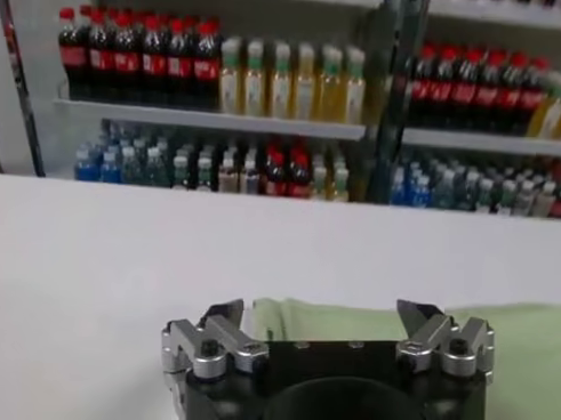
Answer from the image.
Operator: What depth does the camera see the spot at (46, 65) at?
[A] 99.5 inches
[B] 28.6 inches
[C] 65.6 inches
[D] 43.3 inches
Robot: [D] 43.3 inches
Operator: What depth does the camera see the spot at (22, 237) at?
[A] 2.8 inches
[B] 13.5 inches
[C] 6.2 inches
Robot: [B] 13.5 inches
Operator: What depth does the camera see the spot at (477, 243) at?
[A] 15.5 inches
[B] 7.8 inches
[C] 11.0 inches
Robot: [A] 15.5 inches
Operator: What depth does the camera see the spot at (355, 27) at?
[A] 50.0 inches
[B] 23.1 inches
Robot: [A] 50.0 inches
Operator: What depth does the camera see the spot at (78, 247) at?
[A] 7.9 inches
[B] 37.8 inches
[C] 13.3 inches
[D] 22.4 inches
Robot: [C] 13.3 inches
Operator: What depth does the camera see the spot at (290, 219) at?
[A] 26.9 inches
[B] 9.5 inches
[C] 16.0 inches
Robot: [C] 16.0 inches
